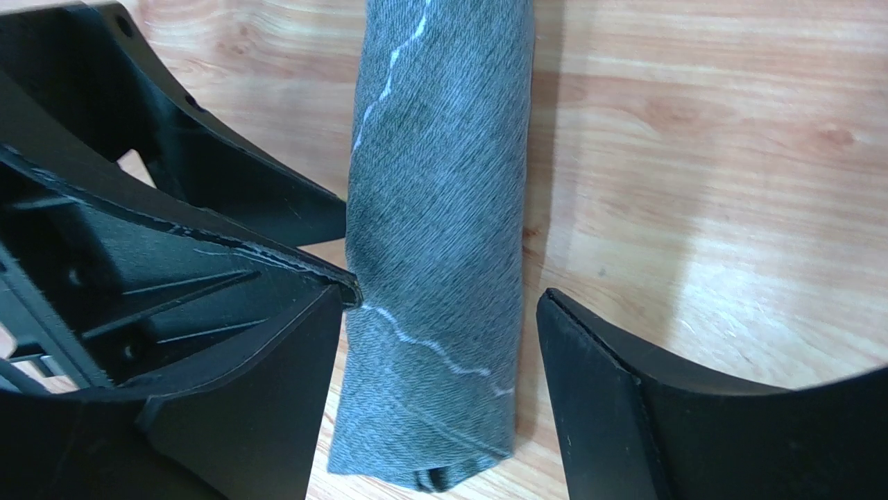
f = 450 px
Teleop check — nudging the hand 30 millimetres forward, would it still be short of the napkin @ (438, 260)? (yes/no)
No.

